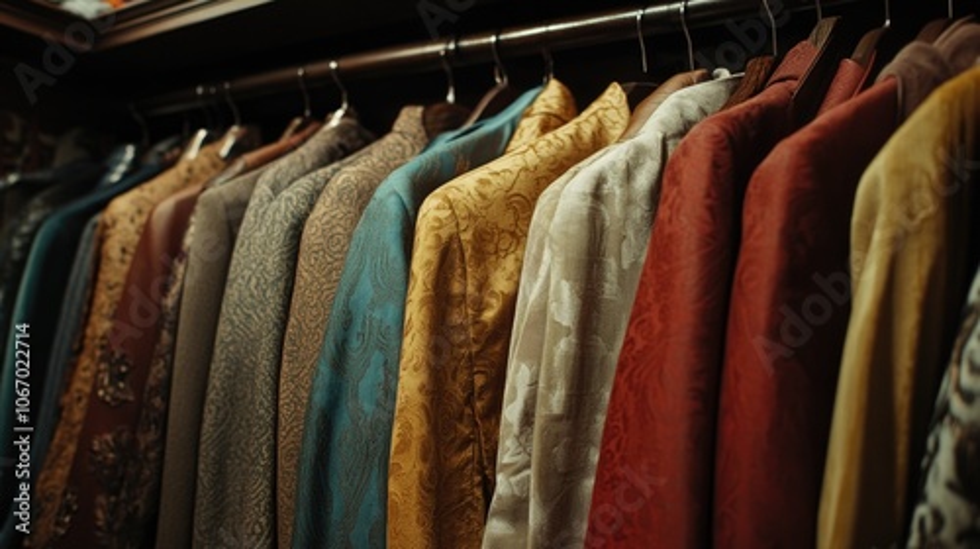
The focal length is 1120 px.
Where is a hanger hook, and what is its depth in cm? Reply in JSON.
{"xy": [449, 69], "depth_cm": 174.1}
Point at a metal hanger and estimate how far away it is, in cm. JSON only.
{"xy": [496, 89], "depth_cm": 165.0}
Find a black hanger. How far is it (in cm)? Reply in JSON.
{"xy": [641, 85], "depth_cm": 150.5}
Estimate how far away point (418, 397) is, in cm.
130.9
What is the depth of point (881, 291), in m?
1.071
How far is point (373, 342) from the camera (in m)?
1.361
